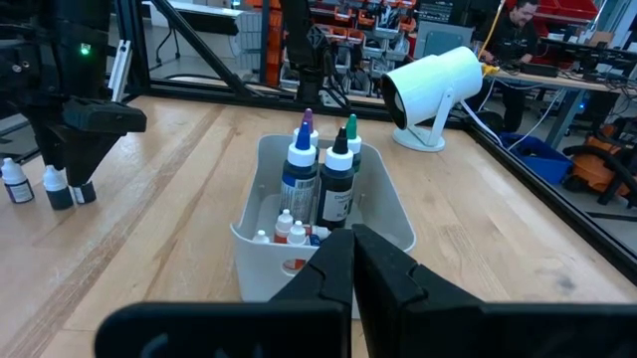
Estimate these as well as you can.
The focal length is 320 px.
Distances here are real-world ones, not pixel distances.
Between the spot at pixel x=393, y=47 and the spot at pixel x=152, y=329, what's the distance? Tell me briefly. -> Looks like 234.0 centimetres.
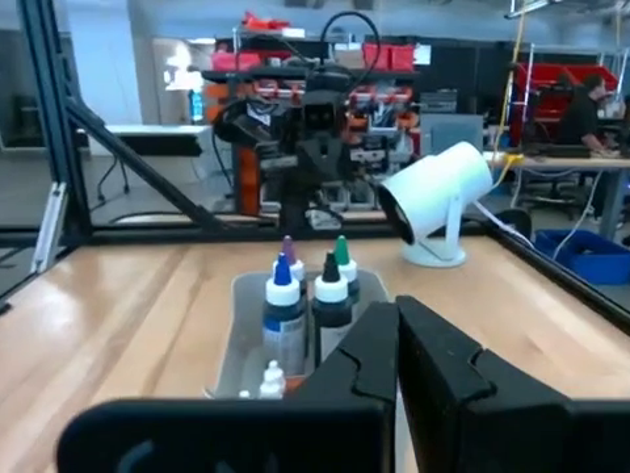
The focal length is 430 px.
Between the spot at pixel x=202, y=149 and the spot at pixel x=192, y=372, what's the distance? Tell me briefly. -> Looks like 256.5 centimetres.
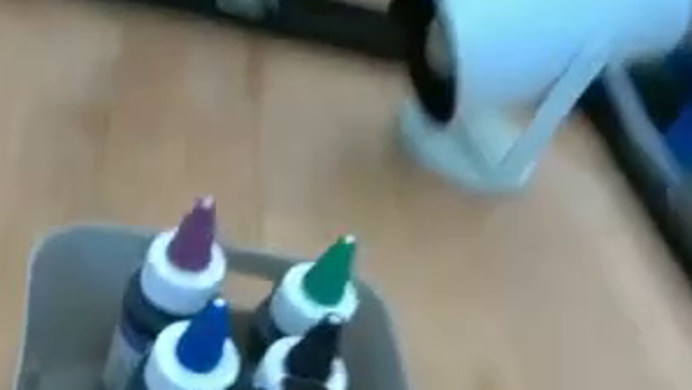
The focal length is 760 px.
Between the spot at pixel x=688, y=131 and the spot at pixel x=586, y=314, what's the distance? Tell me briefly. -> Looks like 233.7 centimetres.
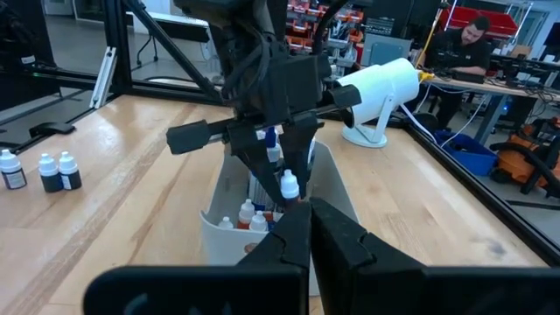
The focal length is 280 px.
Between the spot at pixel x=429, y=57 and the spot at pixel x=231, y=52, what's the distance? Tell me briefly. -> Looks like 275.8 centimetres.
